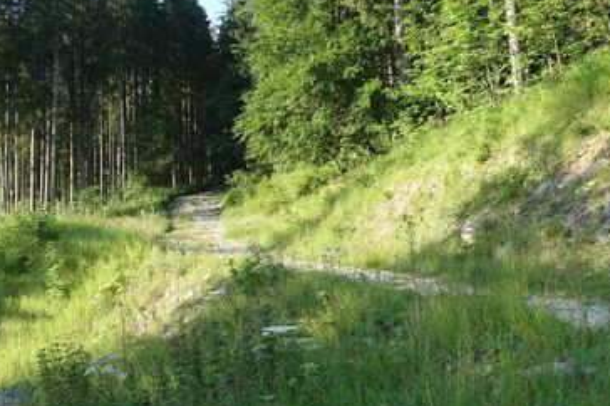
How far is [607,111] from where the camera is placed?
11241 mm

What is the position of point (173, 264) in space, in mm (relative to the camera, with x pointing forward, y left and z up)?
(11428, 2543, -1180)

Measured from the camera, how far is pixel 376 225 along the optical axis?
46.5 ft

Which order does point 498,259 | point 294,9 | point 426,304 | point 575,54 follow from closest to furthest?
point 426,304, point 498,259, point 575,54, point 294,9

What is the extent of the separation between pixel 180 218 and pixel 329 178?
308 inches

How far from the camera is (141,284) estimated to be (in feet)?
37.3

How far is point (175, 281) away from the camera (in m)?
10.7

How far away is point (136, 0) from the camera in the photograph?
41190 mm

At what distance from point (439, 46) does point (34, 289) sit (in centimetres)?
1227

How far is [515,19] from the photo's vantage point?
15648 mm

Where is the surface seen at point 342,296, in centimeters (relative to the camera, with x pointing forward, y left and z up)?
(692, -42, -106)

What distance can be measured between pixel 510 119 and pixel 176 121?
39.1 m

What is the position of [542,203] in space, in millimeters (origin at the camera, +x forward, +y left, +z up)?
(10426, -3952, -16)

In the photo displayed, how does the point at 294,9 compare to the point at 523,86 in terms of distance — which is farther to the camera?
the point at 294,9

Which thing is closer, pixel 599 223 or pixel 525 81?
pixel 599 223

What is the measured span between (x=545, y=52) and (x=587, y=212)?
734 centimetres

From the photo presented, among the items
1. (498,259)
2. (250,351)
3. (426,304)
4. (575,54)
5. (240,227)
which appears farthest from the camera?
(240,227)

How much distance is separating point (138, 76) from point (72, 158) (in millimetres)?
8991

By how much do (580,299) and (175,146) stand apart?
45123mm

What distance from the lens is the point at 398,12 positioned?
2073cm

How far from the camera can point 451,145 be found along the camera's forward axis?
14633mm

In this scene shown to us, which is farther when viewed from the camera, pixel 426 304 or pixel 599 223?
pixel 599 223

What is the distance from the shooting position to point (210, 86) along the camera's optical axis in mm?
48250
